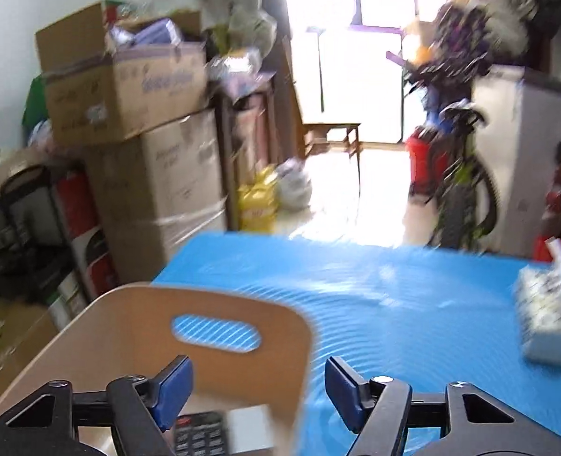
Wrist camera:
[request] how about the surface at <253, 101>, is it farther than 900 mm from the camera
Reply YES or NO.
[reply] YES
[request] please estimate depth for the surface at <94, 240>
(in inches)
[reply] 41.4 in
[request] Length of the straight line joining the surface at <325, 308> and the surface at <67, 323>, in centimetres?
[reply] 92.1 cm
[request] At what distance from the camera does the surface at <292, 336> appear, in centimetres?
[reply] 26.1 cm
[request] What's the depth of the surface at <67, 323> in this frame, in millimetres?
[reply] 950 mm
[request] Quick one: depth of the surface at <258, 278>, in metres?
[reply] 0.509 m
